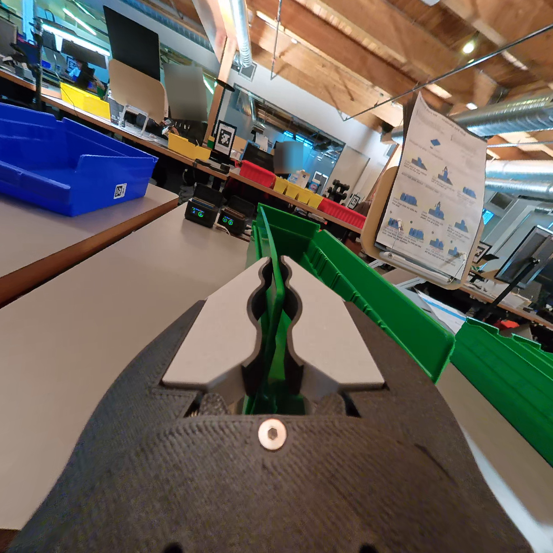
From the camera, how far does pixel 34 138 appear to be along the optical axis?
47.4 cm

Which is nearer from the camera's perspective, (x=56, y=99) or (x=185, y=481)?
(x=185, y=481)

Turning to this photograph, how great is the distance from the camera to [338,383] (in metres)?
0.064

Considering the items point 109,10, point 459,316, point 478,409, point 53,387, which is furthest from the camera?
point 109,10

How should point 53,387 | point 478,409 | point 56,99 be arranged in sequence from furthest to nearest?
point 56,99
point 478,409
point 53,387

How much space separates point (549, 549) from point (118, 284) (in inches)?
21.62

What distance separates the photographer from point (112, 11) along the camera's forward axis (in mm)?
1240

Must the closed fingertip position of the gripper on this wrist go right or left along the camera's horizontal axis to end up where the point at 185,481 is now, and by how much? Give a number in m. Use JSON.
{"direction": "left", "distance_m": 0.017}

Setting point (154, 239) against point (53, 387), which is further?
point (154, 239)

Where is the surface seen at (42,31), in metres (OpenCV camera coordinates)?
(-1.294, -1.357, 1.283)

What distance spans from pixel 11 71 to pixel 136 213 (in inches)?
80.64

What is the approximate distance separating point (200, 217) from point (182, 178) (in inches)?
55.99

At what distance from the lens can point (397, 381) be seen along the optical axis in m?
0.065

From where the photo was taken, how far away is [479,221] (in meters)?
0.632

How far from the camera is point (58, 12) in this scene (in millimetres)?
4995

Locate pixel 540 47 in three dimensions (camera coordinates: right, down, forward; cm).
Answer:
(295.0, -256.6, 259.5)

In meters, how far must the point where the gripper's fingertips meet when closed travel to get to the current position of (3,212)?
0.411

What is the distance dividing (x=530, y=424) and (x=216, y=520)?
0.577m

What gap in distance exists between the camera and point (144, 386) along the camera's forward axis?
6.3 cm

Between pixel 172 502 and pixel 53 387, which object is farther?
pixel 53 387

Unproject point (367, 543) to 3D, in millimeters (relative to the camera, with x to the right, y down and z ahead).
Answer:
(15, 43, 37)

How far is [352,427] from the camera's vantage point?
52 mm

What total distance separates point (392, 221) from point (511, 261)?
1242 millimetres

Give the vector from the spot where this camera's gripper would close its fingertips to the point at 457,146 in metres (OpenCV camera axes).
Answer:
(0.509, -0.351, 0.498)

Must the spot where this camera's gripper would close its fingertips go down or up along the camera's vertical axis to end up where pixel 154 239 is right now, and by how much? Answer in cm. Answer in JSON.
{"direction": "up", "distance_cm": 5.6}

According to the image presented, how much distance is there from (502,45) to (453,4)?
793 millimetres

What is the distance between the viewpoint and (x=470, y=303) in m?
2.513
